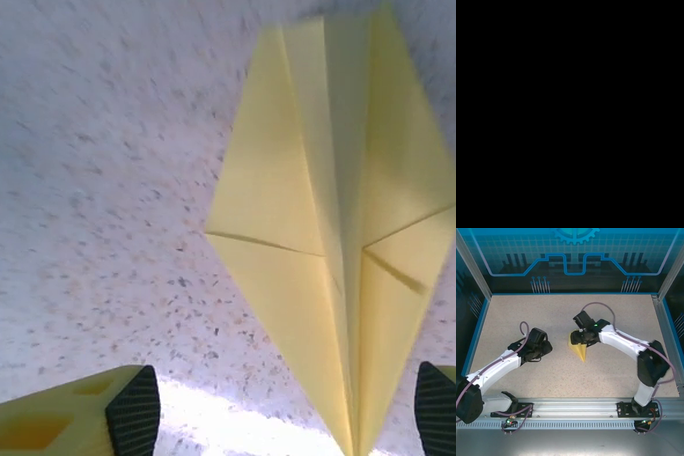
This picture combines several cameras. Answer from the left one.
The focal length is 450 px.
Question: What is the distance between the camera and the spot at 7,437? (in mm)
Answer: 73

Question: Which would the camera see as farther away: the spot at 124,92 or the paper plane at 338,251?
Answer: spot at 124,92

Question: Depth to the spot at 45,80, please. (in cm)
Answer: 25.3

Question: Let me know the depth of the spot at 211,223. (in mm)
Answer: 223

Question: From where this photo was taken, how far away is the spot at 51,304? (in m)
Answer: 0.255

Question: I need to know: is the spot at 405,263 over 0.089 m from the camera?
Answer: Yes

